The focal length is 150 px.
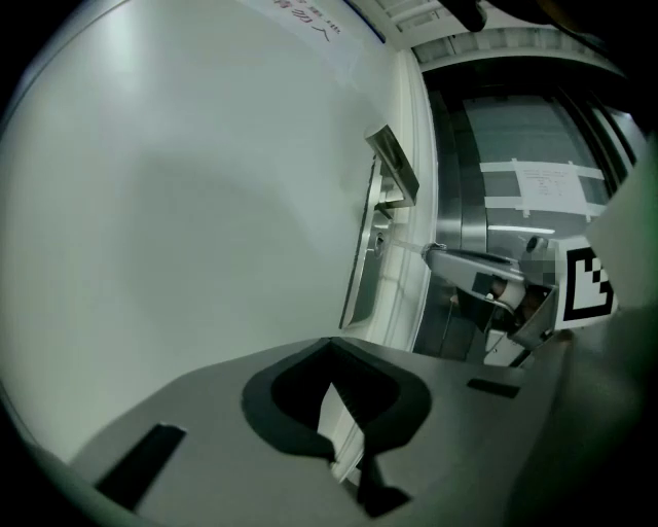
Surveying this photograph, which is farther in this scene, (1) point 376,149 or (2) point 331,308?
(2) point 331,308

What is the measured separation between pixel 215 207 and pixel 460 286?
0.223 m

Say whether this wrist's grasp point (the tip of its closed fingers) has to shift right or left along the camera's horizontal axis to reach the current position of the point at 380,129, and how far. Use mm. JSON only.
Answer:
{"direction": "right", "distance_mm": 39}

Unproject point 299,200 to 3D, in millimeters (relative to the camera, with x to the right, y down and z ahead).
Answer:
(-27, -61, 143)

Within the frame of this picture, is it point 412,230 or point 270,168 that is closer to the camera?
point 270,168

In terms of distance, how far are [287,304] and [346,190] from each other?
0.502 feet

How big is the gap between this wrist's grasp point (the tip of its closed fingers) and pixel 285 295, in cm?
6.3

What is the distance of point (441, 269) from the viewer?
0.144 m

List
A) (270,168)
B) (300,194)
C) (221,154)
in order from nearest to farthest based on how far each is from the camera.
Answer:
(221,154) → (270,168) → (300,194)

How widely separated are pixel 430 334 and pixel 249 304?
526 millimetres

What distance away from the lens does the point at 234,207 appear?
104 mm

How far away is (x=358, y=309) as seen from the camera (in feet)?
0.702

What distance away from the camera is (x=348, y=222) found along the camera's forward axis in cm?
19.4

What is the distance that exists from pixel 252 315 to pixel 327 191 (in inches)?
5.82

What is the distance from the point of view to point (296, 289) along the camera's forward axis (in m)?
0.152

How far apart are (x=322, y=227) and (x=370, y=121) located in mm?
223

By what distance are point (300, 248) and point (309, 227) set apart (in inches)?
0.94

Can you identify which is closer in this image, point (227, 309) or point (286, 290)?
point (227, 309)

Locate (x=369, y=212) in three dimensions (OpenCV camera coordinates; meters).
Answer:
(0.060, -0.074, 0.214)

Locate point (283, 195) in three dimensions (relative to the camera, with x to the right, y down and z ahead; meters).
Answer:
(-0.041, -0.062, 0.131)

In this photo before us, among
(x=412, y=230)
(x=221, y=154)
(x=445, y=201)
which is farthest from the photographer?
(x=445, y=201)

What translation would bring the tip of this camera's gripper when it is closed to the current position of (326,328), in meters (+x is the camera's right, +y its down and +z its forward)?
(-0.010, 0.029, 0.076)

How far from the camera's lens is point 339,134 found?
166mm

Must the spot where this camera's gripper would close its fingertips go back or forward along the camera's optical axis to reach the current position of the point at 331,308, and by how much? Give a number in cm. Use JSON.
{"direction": "forward", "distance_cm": 7.9}

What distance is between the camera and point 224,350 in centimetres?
10.6

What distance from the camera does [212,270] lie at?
0.323 feet

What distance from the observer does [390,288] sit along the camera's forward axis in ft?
0.823
